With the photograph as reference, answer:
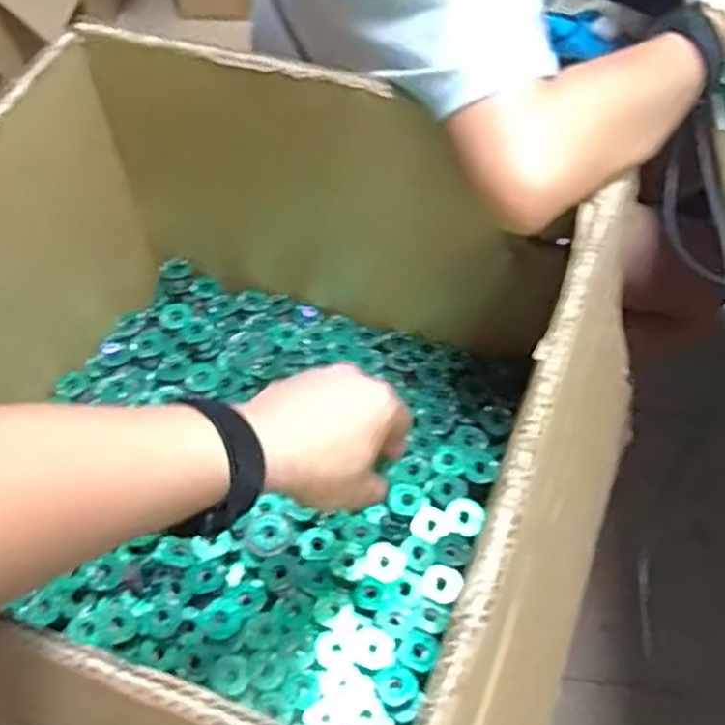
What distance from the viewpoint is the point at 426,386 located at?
71.3 centimetres

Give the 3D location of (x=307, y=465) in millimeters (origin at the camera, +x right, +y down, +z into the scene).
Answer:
(-30, 54, 360)

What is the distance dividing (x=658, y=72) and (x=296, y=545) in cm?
42.5

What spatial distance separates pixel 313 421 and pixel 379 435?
0.049 meters

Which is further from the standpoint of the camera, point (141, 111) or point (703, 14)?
point (141, 111)

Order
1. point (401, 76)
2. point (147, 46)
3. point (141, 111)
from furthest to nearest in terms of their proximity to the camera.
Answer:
point (141, 111) > point (147, 46) > point (401, 76)

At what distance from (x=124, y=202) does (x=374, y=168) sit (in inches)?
9.77

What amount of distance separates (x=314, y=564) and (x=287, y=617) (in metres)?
0.050

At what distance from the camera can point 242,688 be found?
0.534m

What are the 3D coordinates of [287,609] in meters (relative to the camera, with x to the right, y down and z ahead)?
(-0.064, 0.207, 0.567)

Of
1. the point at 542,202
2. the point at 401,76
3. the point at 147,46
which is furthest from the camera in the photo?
the point at 147,46

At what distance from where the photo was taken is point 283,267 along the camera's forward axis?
791mm

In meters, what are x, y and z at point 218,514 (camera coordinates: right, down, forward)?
(-0.072, 0.075, 0.337)

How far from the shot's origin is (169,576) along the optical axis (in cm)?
57.3

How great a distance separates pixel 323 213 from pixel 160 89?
0.176 m

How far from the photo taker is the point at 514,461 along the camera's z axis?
365 mm

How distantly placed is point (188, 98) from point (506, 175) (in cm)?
30.0

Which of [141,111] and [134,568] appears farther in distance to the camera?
[141,111]

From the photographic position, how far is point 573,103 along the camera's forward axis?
49.0 cm

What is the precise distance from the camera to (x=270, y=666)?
0.542m

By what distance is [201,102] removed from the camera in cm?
63.8

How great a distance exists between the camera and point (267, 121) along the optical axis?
2.075 feet
